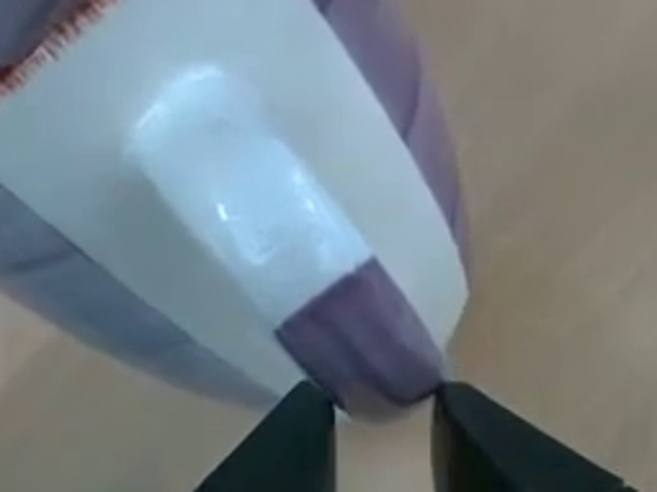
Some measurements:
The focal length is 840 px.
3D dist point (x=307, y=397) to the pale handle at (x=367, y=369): 0.8cm
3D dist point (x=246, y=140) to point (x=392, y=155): 3.5cm
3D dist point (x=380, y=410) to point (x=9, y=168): 5.5cm
